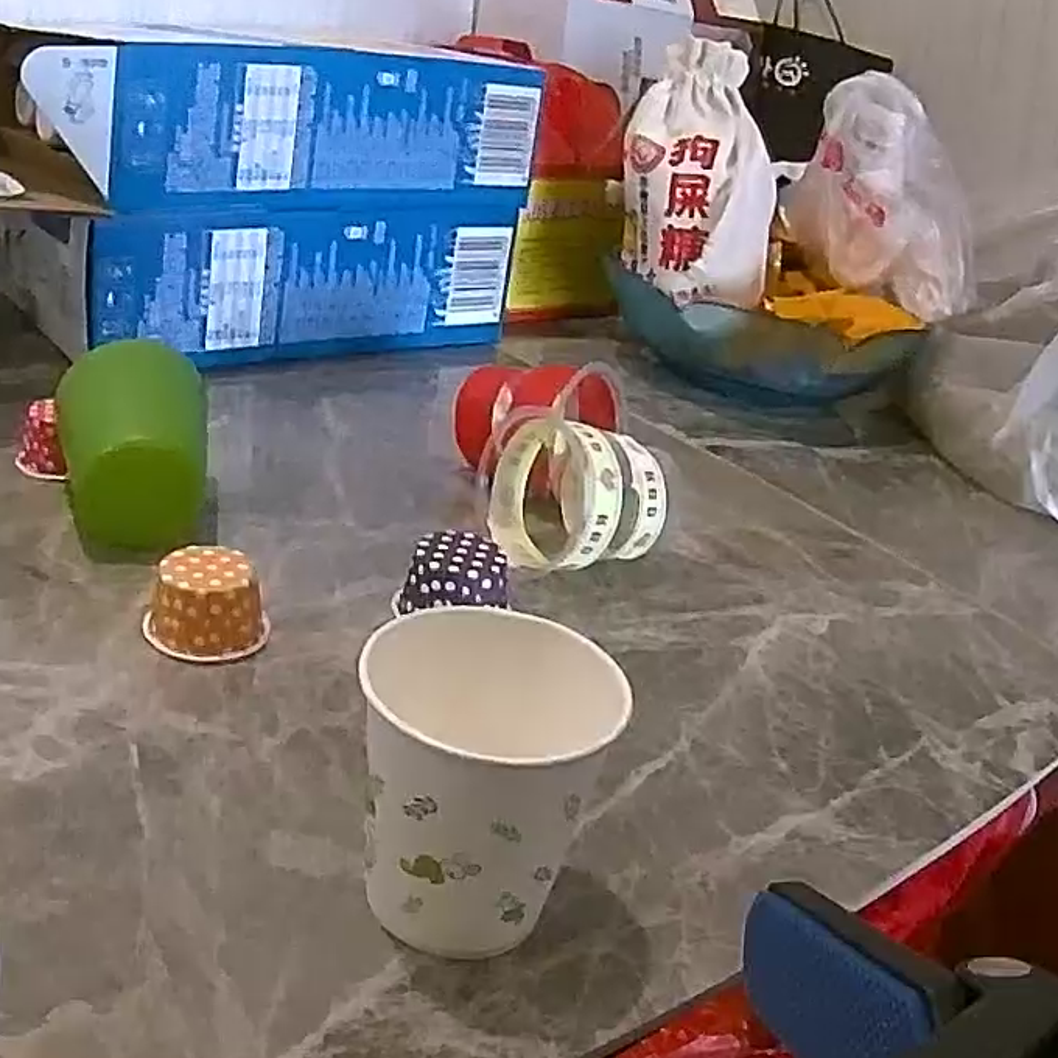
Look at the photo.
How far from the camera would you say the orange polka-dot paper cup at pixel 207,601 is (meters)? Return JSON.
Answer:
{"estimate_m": 0.425}
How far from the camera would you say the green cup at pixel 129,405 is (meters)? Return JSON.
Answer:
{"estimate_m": 0.489}
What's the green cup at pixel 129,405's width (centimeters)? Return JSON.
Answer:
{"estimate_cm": 6.4}
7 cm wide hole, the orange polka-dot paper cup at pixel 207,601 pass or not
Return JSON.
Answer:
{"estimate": true}
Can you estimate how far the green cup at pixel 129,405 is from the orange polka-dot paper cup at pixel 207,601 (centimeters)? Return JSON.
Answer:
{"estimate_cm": 11.7}
